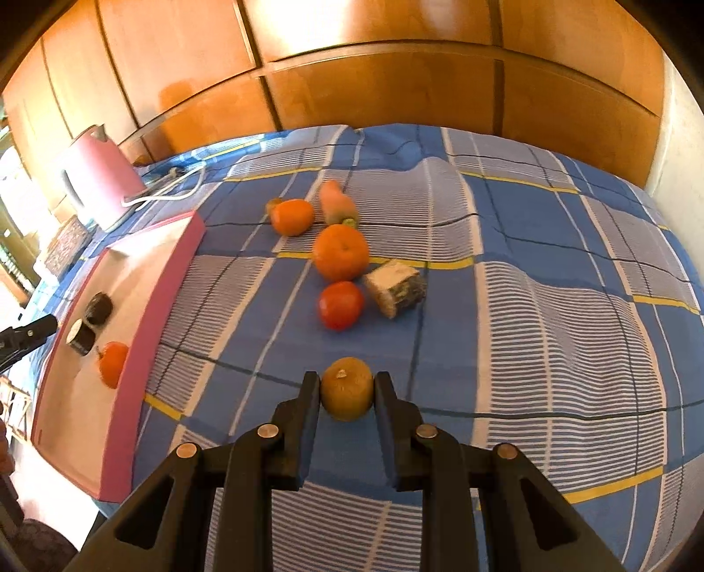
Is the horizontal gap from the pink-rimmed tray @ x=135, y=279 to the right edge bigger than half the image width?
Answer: yes
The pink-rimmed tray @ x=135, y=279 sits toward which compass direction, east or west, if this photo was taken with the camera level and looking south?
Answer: east
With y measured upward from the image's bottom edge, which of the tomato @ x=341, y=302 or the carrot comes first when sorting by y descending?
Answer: the carrot
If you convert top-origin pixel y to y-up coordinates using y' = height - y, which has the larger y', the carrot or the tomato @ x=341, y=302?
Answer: the carrot
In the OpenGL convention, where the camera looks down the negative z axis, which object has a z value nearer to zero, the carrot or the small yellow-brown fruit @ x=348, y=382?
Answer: the small yellow-brown fruit
